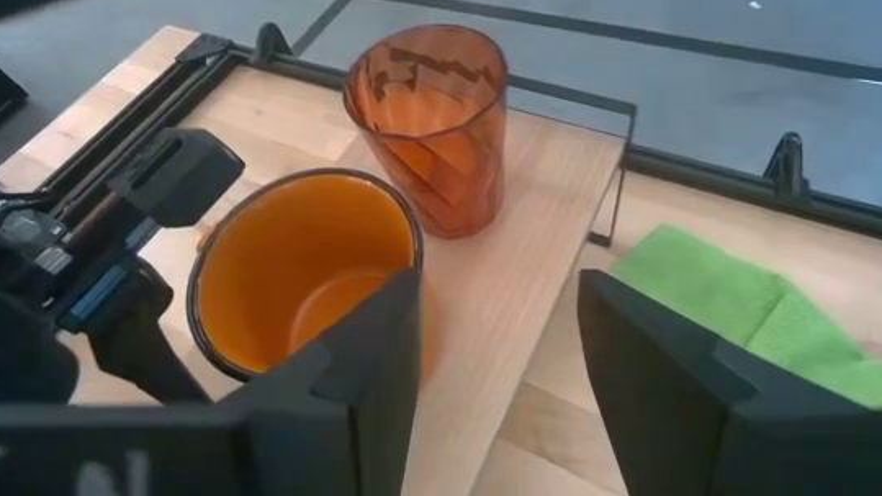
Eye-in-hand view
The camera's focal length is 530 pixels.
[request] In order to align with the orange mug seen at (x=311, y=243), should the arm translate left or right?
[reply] Left
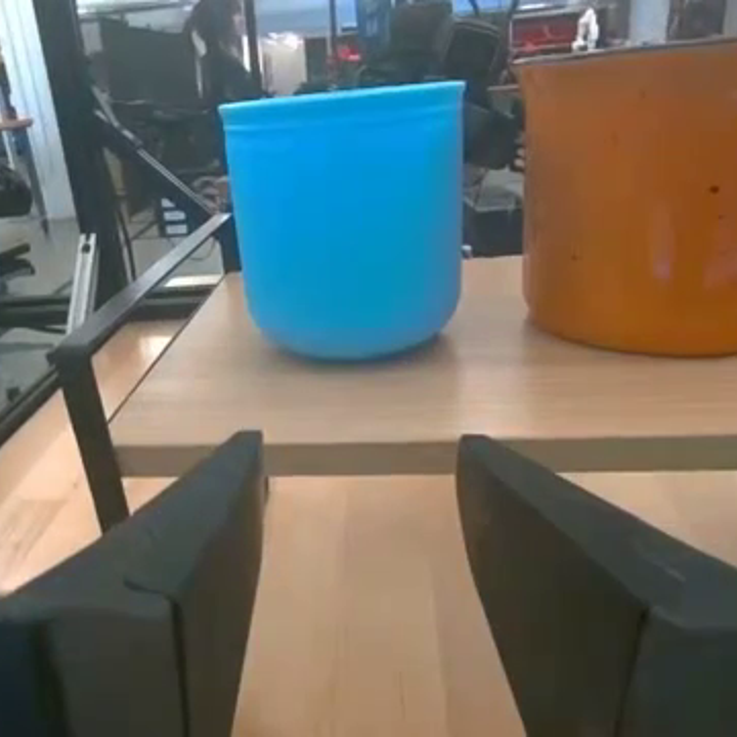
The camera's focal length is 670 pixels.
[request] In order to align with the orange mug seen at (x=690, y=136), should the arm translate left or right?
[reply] Right
